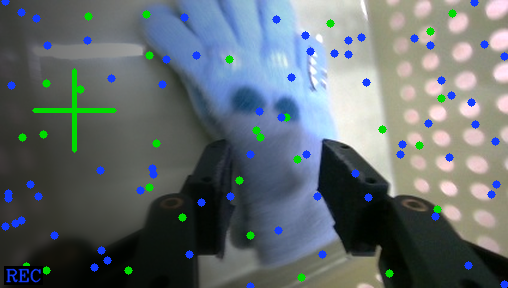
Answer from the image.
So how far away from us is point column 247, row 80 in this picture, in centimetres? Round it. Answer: 10 centimetres from the camera.
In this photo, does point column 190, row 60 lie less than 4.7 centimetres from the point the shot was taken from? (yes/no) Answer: no
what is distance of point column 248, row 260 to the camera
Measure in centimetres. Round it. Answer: Its depth is about 15 centimetres.
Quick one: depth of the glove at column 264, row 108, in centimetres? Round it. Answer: The camera is 10 centimetres from the glove at column 264, row 108.
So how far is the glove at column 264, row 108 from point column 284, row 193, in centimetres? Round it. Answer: ~3 centimetres
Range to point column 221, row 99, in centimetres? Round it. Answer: About 9 centimetres from the camera.
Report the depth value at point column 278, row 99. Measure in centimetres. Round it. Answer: Its depth is about 10 centimetres.
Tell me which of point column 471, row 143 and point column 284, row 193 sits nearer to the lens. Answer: Looks like point column 284, row 193.
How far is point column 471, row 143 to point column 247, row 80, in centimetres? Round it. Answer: roughly 13 centimetres
